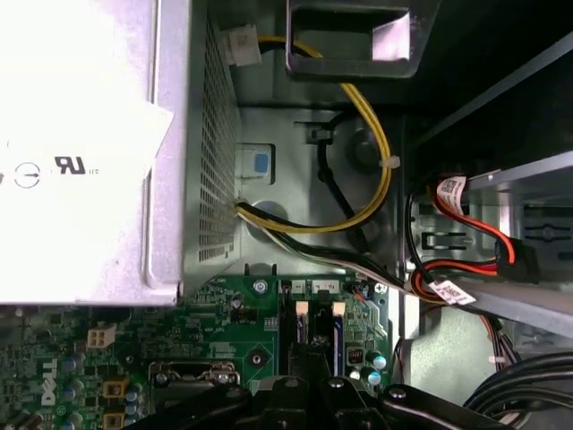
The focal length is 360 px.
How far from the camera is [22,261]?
0.238 ft

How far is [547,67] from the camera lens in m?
0.12

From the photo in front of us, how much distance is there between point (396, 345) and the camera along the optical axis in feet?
0.74

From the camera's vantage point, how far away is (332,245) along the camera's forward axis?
0.748 ft

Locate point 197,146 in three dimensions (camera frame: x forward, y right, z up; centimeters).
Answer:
(8.8, -2.2, 1.8)

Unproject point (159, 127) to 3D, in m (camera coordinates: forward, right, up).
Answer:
(0.075, -0.027, 0.020)

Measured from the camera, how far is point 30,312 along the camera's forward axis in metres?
0.21

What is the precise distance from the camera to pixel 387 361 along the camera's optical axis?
215 millimetres

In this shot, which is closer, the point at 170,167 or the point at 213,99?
the point at 170,167

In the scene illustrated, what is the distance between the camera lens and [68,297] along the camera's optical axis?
0.239 ft

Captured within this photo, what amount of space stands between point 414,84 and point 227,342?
18.1 centimetres

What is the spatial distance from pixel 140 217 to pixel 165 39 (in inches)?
1.52

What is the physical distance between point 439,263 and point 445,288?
3.9cm

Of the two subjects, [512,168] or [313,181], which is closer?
[512,168]

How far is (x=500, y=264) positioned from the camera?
149mm

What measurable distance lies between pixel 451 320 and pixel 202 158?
0.690ft

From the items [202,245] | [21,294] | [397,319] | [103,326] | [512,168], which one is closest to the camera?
[21,294]

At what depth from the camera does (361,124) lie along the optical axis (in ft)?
0.77

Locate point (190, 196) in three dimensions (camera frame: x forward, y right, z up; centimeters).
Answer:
(8.0, -2.1, 0.5)

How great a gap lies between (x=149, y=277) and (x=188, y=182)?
0.02m

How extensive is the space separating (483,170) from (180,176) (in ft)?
0.44

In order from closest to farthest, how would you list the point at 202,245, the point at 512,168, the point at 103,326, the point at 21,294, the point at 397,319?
the point at 21,294 < the point at 202,245 < the point at 512,168 < the point at 103,326 < the point at 397,319

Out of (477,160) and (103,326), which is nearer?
(477,160)
